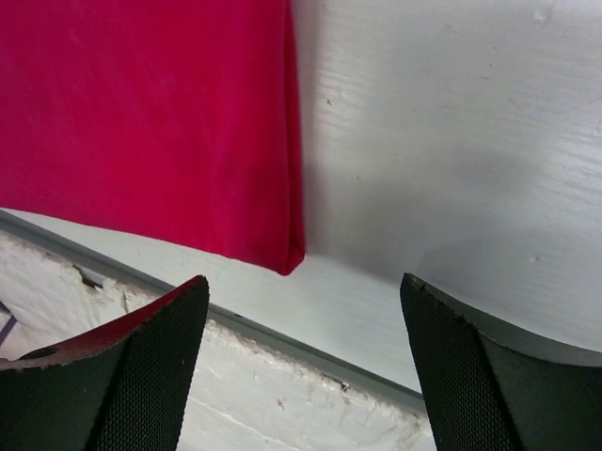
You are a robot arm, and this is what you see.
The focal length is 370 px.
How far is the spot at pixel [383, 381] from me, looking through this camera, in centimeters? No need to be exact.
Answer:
20 centimeters
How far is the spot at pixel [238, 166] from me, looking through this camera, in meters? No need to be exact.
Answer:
0.16 meters
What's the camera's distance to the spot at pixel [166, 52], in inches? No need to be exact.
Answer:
6 inches
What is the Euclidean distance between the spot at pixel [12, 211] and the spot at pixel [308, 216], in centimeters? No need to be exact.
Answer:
24 centimeters
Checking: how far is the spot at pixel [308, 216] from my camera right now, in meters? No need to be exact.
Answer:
0.16 meters
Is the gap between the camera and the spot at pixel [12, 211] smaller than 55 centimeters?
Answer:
yes
